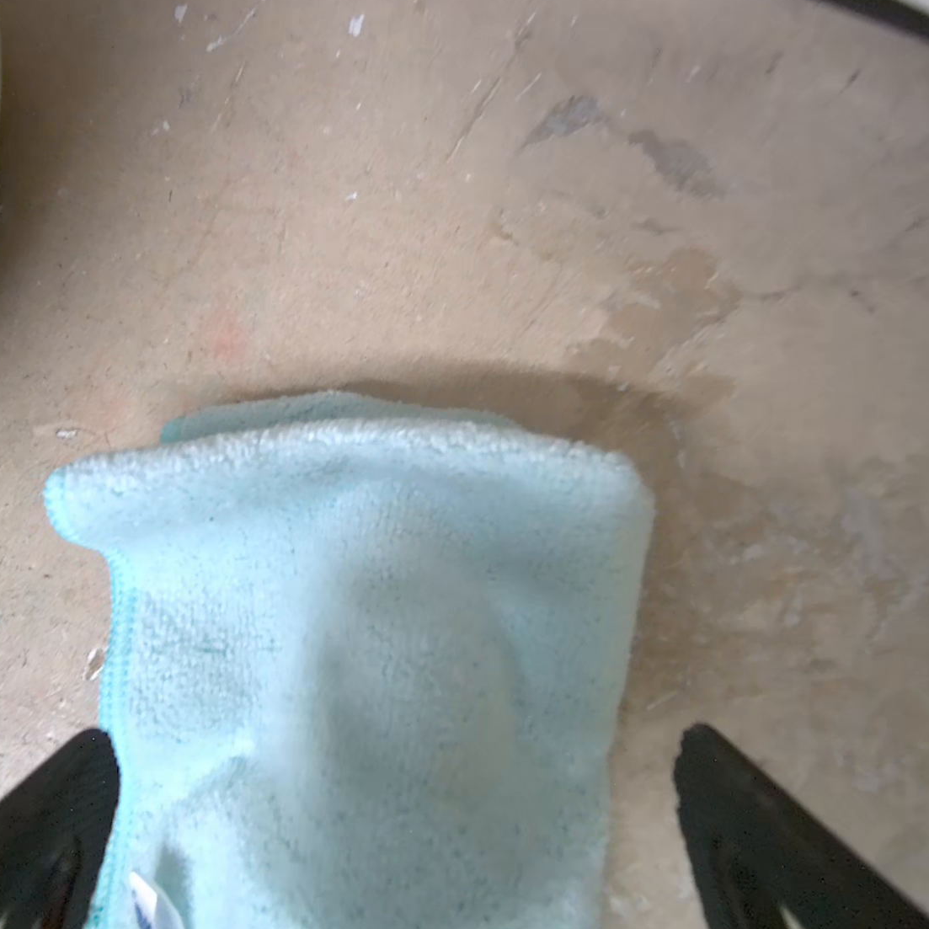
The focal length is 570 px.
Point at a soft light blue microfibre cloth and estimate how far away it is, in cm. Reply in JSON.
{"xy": [373, 567], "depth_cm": 13.8}
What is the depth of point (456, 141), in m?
0.197
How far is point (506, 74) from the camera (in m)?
0.200
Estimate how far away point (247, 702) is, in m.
0.153
